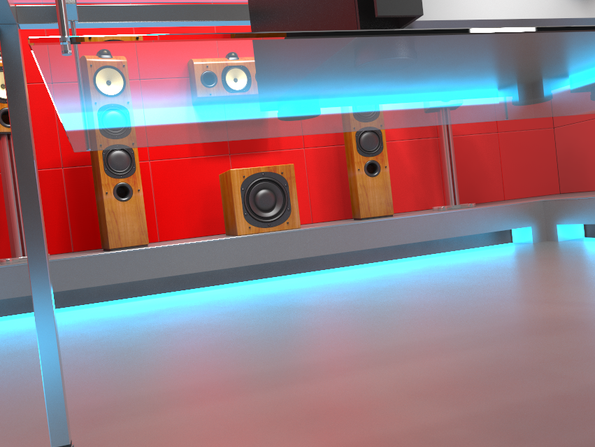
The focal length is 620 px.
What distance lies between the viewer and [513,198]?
4573 millimetres

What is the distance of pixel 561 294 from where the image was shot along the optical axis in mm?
1943

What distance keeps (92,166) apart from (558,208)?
264 cm

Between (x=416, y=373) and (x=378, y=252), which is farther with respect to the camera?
(x=378, y=252)

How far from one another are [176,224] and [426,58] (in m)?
3.44

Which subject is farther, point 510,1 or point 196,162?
point 196,162

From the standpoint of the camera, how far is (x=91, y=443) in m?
1.07

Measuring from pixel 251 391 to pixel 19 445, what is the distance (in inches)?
17.1

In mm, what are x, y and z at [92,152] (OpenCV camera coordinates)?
(-1089, -375, 3311)

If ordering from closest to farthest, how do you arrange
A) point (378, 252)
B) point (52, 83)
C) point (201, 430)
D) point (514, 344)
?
point (52, 83), point (201, 430), point (514, 344), point (378, 252)

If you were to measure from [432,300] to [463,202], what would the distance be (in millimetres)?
2485

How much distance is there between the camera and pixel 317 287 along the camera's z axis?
110 inches

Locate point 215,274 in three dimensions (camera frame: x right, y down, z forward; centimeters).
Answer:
(-44, 27, 332)

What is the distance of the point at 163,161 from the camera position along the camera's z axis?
3829 mm

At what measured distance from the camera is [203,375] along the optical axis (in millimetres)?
1448

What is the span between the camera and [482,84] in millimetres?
676

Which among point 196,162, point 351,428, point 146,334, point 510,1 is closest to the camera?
point 510,1

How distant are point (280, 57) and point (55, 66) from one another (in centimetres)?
16

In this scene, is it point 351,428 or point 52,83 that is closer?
point 52,83

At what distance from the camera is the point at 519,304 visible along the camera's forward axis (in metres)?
1.86

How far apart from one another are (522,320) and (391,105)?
1.09m

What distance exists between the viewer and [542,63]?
594mm

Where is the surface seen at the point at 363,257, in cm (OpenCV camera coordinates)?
(38, 20, 358)
